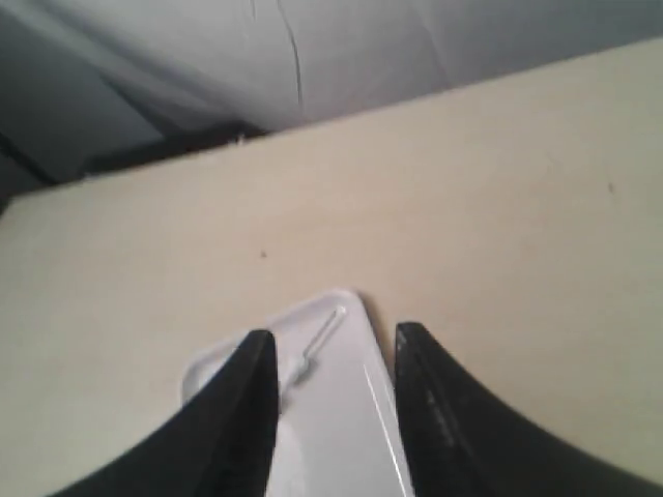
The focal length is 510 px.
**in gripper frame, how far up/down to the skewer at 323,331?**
The gripper should go 172 millimetres down.

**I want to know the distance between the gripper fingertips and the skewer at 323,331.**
I'd put it at 337 millimetres.

